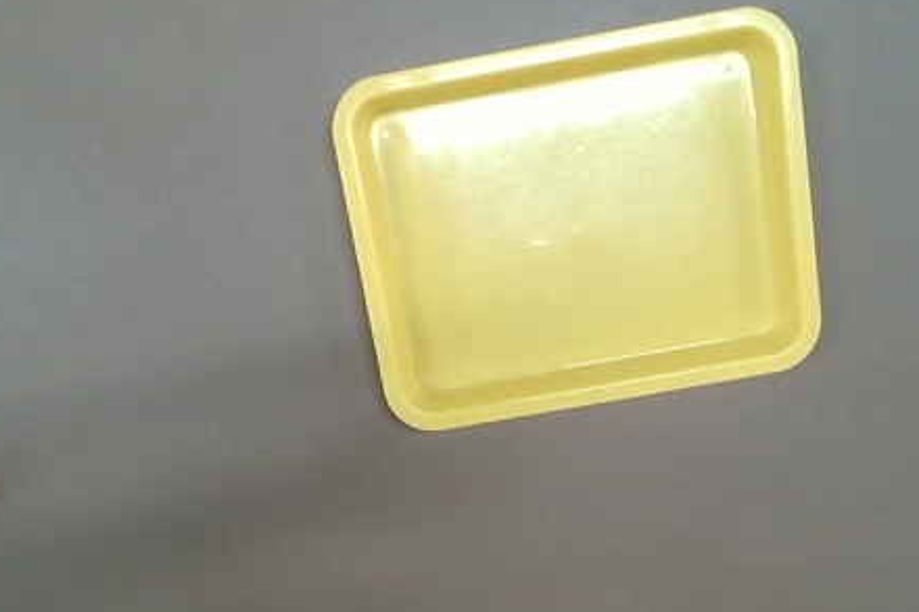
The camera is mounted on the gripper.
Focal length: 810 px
Quick check: width of the yellow tray? I need it in inches. Answer: 13.1
What distance separates the yellow tray from the camera? I need it in inches. Answer: 24.1
